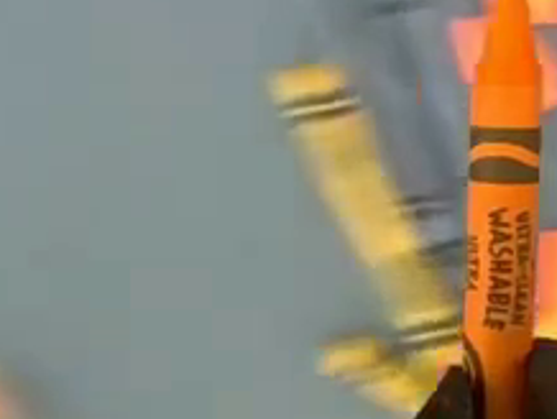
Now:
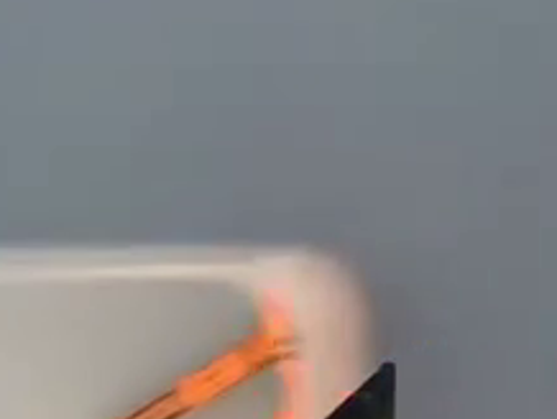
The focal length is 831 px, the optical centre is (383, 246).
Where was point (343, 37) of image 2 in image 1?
out of view
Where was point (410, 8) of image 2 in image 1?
out of view
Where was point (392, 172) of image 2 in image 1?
out of view
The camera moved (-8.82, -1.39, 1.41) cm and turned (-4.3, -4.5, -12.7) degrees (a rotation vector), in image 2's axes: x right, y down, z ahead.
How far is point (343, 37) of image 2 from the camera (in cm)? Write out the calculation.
Match in image 1: out of view, so can't triangulate
Depth by eye: about 21.3 cm
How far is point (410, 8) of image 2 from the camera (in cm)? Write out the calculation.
Match in image 1: out of view, so can't triangulate
Depth by eye: about 20.7 cm
